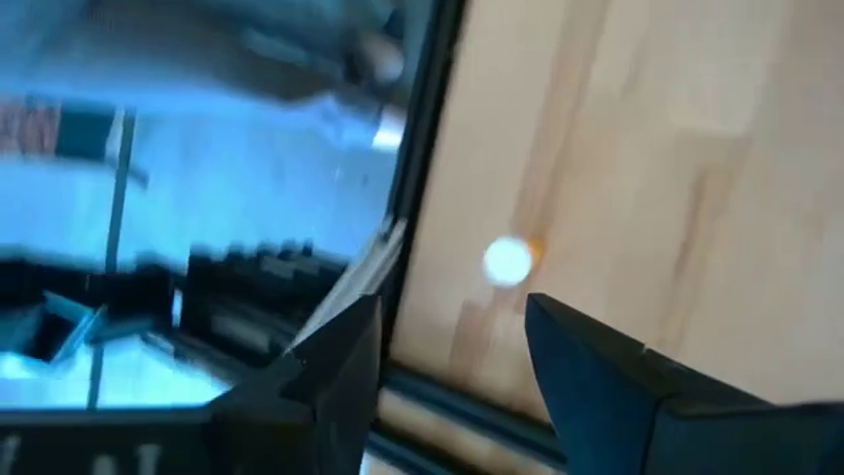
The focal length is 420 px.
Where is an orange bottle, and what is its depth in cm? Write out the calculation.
Position in the image: (508, 259)
Edge pixels: (514, 236), (514, 285)
Size in pixels = 285 − 236 = 49 px
Physical size ≈ 2.8 cm
Distance from the camera = focal length × physical size ÷ size in pixels = 420 × 2.8 ÷ 49 = 24.0 cm
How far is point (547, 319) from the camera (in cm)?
9.0
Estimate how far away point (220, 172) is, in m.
1.52
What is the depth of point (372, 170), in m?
1.12
